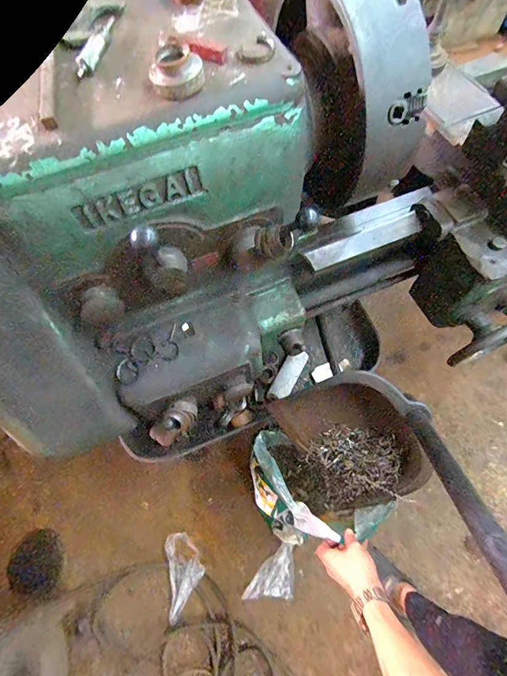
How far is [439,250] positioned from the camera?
66.0cm

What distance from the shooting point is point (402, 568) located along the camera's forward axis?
3.521 feet

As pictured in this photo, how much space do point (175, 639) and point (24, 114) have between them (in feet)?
4.028

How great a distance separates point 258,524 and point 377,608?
70.3 centimetres

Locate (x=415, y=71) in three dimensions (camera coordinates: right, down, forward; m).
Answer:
(0.191, -0.315, 0.425)

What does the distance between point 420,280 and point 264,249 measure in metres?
0.379

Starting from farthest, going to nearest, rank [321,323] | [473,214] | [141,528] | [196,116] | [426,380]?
1. [426,380]
2. [141,528]
3. [321,323]
4. [473,214]
5. [196,116]

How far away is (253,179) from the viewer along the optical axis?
0.465 metres

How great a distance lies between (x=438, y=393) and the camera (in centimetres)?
127.5

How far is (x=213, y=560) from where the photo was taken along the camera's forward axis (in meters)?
1.072

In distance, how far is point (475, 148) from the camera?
588 millimetres

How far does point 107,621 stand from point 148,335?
0.913 metres

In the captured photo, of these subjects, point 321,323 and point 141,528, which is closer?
point 321,323

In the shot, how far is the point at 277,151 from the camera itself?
450 millimetres

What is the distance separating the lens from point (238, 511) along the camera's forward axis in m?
1.121

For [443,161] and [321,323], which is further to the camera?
[321,323]

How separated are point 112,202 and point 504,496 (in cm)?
133.7

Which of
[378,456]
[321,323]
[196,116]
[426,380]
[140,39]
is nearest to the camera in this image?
[196,116]

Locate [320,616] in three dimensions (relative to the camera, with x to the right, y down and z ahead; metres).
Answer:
(0.195, 0.808, 1.036)

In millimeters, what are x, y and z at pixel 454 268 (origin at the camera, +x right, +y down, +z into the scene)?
(371, -129, 661)

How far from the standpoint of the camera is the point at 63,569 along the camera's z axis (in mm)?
1085

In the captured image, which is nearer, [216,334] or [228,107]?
[228,107]

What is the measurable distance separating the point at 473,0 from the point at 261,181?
2.278 metres
